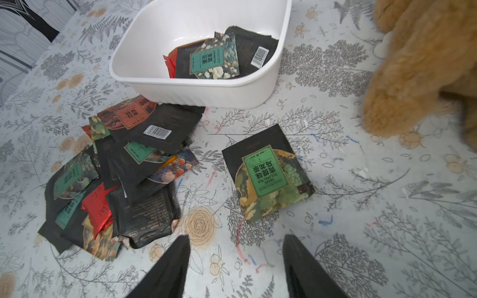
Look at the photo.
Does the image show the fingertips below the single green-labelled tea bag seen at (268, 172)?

Yes.

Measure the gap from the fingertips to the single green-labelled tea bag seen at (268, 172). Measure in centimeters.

10.3 cm.

